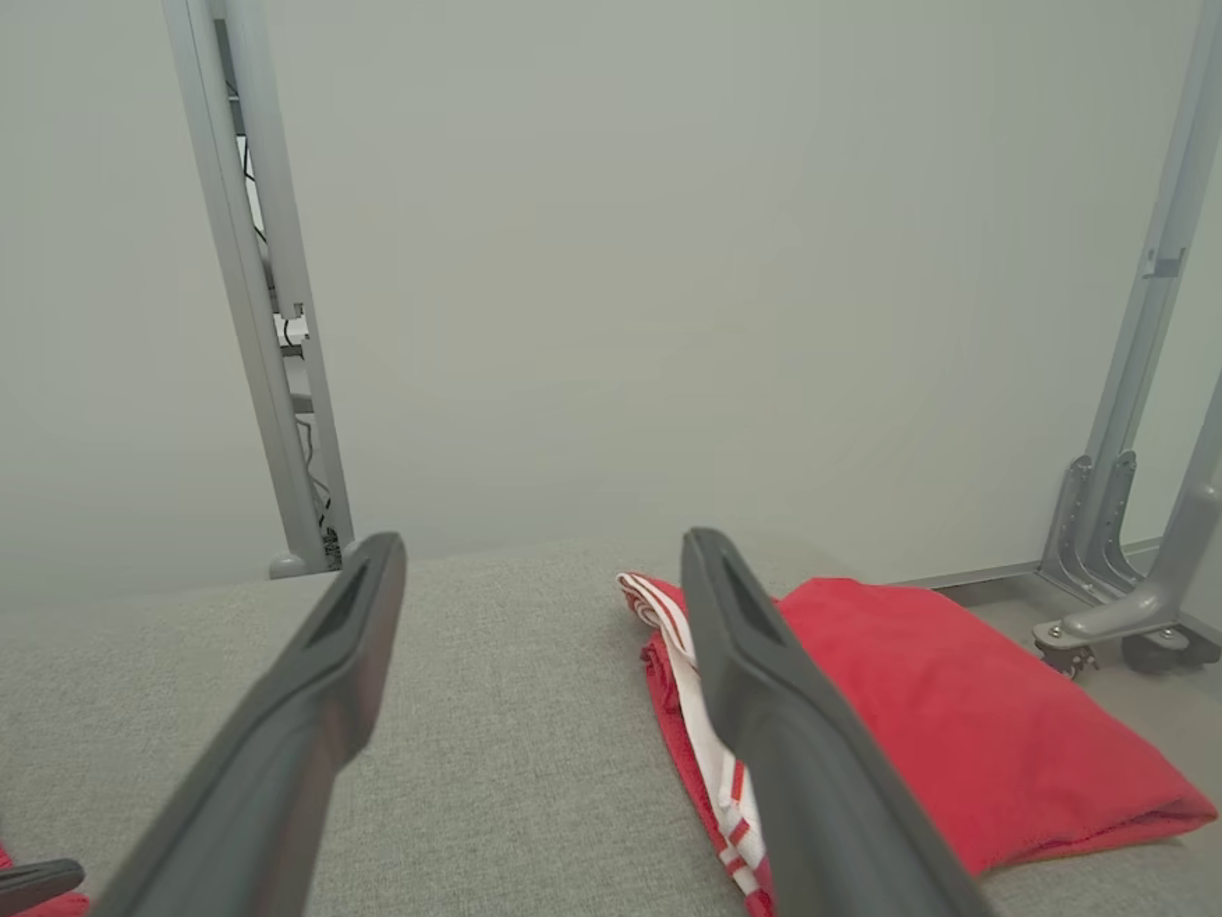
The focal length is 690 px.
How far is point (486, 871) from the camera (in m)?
0.231
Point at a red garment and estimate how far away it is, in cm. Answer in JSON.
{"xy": [1040, 782], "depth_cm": 22.8}
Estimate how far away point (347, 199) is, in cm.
64.8
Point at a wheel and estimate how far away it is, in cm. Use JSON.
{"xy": [1151, 657], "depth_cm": 81.3}
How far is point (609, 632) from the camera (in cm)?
36.2
